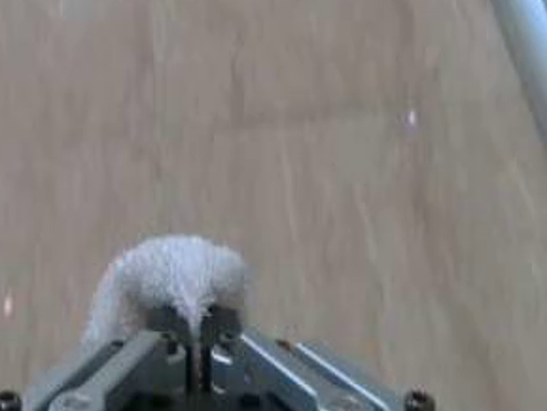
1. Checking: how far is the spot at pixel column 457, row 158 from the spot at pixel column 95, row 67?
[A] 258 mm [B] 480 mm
[A] 258 mm
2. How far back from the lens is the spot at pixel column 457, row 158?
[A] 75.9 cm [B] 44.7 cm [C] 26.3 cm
[B] 44.7 cm
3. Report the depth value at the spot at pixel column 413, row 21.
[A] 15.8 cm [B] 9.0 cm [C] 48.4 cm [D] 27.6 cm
[C] 48.4 cm
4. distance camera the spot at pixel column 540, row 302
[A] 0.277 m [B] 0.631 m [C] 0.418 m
[C] 0.418 m
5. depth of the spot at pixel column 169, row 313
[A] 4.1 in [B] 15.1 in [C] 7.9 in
[C] 7.9 in
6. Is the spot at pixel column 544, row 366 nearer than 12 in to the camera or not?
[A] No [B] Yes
[A] No
